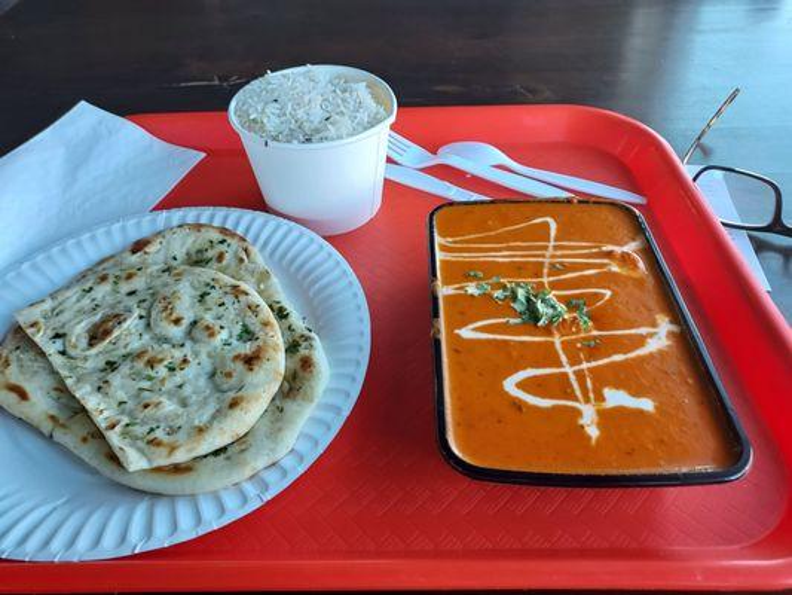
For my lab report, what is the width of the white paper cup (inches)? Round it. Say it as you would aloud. four inches
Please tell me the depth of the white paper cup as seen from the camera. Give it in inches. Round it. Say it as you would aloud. nineteen inches
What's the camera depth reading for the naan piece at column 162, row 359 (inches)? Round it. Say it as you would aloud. seventeen inches
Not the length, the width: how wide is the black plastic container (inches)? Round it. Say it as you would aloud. six inches
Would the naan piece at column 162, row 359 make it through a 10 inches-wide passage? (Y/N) Y
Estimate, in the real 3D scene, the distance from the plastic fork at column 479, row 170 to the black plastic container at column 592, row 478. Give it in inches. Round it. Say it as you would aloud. ten inches
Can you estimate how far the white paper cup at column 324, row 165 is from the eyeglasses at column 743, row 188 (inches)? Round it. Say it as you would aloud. twelve inches
